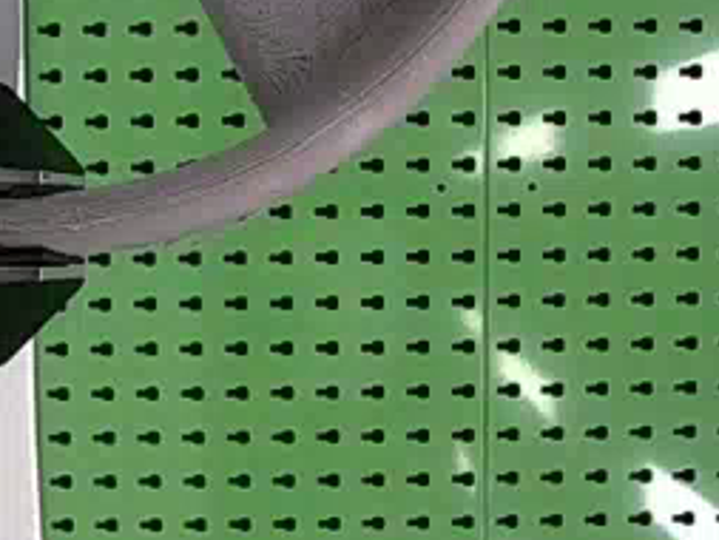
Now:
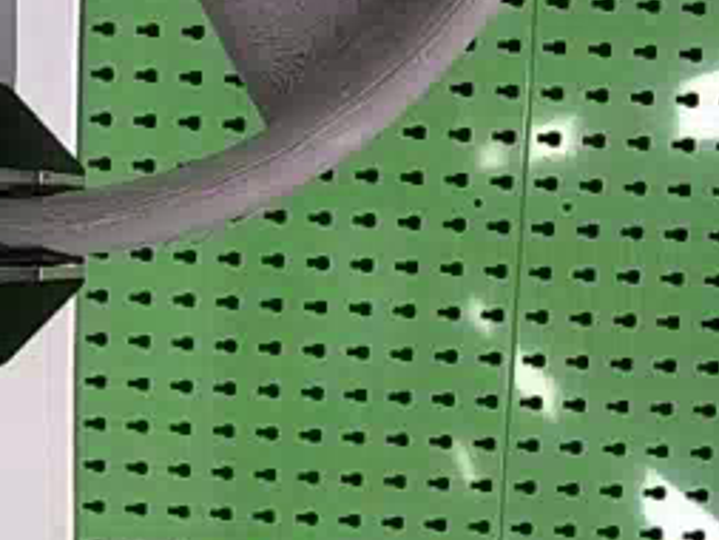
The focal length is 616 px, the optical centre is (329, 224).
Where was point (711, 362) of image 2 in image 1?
[689, 337]
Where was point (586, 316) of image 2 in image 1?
[559, 298]
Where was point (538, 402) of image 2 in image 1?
[516, 389]
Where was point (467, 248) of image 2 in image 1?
[432, 235]
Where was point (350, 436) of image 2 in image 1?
[325, 435]
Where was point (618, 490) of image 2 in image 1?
[603, 475]
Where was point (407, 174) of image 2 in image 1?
[367, 163]
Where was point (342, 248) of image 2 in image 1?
[305, 241]
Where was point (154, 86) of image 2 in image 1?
[104, 86]
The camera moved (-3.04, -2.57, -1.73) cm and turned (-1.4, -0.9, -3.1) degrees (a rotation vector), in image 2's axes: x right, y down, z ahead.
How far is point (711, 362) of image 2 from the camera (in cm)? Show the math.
Match in image 1: (689, 337)
Lens distortion: small
Corrected for the turn = (689, 337) rotated by (1.4, 0.9, 3.1) degrees = (694, 342)
Parallax in y = 342 − 362 = -20 px
Pixels from centre = 342 − 224 = 118 px
Depth = (focal length × move down − pixels from centre × move ahead) ÷ parallax = (616 × (-2.57) − 118 × (-1.73)) ÷ (-20) = (-1583.12 − (-204.14)) ÷ (-20) = -1378.98 ÷ (-20) = 68.9 cm
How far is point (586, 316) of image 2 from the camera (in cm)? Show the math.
Match in image 1: (559, 298)
Lens distortion: small
Corrected for the turn = (559, 298) rotated by (1.4, 0.9, 3.1) degrees = (565, 296)
Parallax in x = 565 − 586 = -21 px
Pixels from centre = 565 − 329 = 236 px
Depth = (focal length × move right − pixels from centre × move ahead) ÷ parallax = (616 × (-3.04) − 236 × (-1.73)) ÷ (-21) = (-1872.64 − (-408.28)) ÷ (-21) = -1464.36 ÷ (-21) = 69.7 cm
